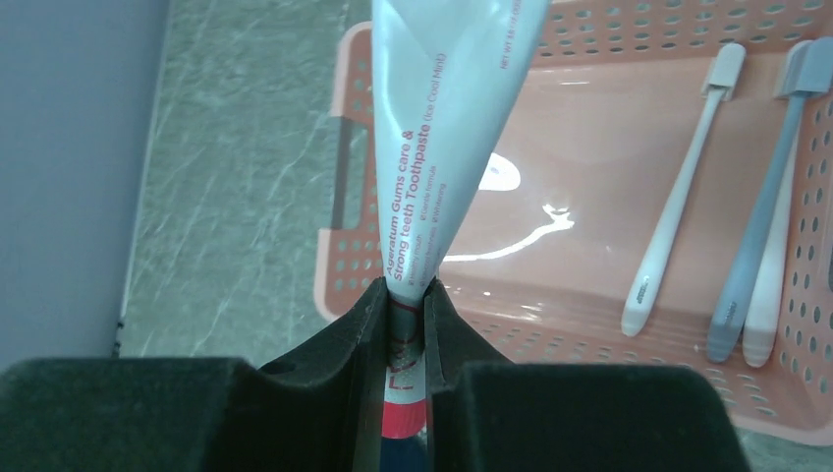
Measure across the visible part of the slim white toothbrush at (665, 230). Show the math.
True size ≈ 18.6 cm
Edges: (627, 334), (734, 44)
Apparent size = √((734 − 627)² + (334 − 44)²) = 309 px
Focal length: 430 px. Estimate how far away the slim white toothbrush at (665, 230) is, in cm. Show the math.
Distance = focal length × true size ÷ apparent size = 430 × 18.6 ÷ 309 = 25.9 cm
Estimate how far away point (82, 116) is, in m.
0.530
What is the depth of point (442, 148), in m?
0.116
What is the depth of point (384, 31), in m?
0.116
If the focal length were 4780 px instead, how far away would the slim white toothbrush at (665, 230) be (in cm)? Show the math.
Distance = focal length × true size ÷ apparent size = 4780 × 18.6 ÷ 309 = 287.7 cm
